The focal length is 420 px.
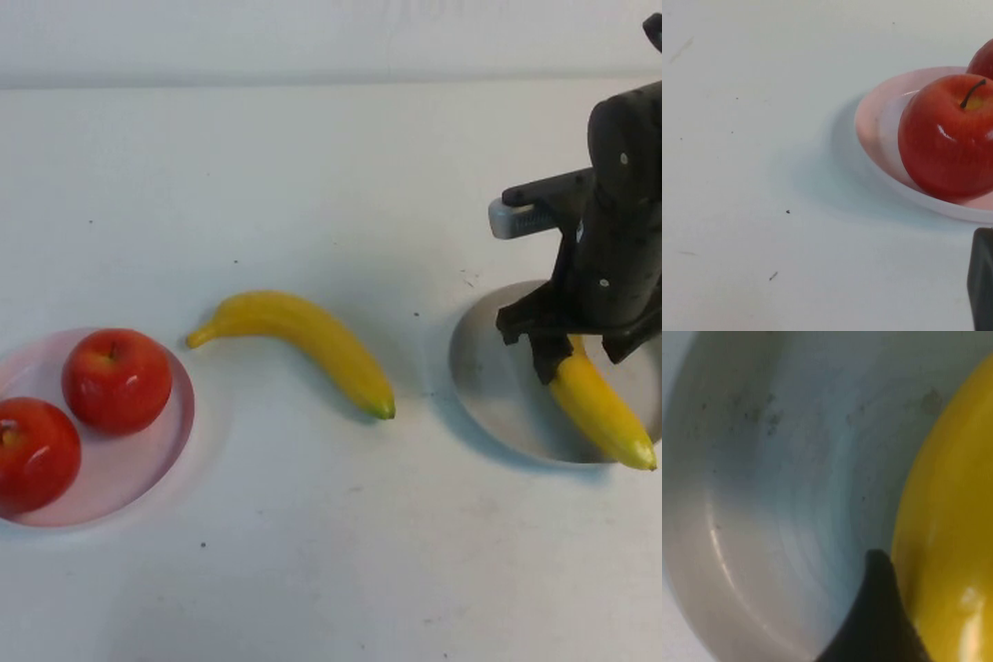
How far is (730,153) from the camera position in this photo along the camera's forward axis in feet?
1.07

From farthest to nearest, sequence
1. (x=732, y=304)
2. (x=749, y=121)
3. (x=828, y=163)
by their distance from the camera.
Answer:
(x=749, y=121) → (x=828, y=163) → (x=732, y=304)

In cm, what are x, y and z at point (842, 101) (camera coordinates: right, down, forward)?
(1.3, -5.8, 37.6)

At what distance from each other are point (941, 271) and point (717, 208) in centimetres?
15.0

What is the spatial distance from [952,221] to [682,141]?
0.706 feet

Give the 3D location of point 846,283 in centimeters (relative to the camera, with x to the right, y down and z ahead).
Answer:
(1.1, 6.7, 23.6)

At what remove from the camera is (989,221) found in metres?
0.27

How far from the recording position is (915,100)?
260mm

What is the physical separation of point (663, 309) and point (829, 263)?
3.67 inches

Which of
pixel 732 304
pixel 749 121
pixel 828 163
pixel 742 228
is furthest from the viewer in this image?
pixel 749 121

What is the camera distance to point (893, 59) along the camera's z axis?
43.2cm

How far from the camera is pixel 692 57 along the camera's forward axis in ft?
1.45

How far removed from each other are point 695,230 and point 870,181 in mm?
122

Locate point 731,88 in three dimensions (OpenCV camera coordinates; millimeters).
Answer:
(-89, -72, 395)

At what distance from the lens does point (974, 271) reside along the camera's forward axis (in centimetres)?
11.0

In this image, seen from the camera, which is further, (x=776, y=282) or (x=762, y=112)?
(x=762, y=112)

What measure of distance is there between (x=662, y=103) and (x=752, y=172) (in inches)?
5.09

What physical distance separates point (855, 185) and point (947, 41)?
0.824ft

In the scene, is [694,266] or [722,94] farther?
[722,94]

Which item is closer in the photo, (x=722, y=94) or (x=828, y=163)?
(x=828, y=163)

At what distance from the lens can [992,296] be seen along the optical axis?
0.306ft

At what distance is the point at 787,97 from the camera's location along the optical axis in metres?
0.38

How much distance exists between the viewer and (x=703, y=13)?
1.727 feet
